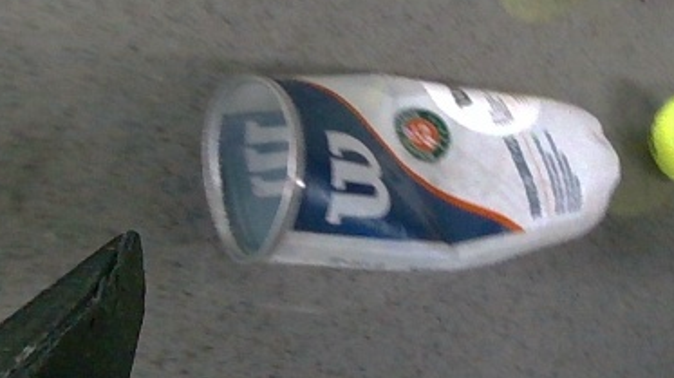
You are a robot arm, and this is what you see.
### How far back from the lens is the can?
approximately 27.9 cm

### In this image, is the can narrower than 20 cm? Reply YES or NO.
YES

